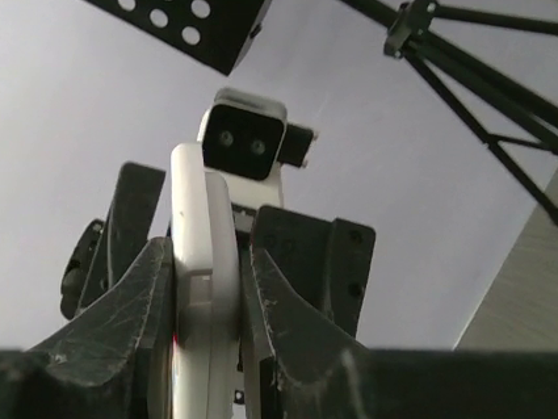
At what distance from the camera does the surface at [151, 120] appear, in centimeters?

approx. 76 centimeters

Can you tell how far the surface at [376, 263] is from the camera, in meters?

approx. 0.83 meters

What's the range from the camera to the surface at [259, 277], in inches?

approx. 5 inches

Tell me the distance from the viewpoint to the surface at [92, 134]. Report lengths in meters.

approx. 0.75 meters

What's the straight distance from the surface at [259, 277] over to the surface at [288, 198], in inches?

approx. 27 inches

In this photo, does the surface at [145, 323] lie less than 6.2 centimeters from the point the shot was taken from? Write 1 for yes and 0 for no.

0

